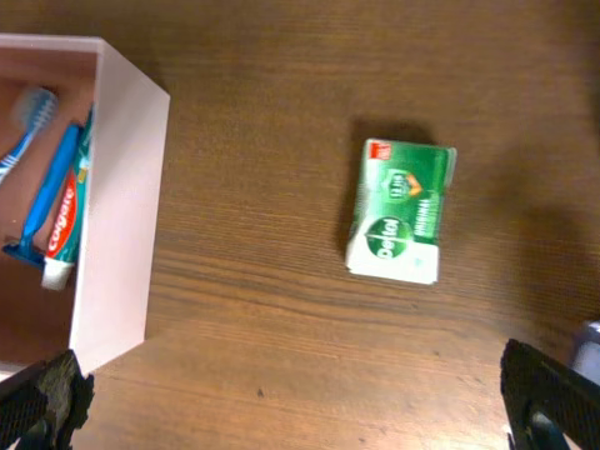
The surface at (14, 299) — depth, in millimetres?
312
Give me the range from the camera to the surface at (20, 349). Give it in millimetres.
254
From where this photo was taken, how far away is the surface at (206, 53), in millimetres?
306
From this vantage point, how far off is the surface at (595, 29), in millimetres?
285
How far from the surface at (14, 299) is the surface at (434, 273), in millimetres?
321
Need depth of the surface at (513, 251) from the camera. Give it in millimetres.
285
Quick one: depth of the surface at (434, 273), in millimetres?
264
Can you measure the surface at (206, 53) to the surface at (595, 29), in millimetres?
272
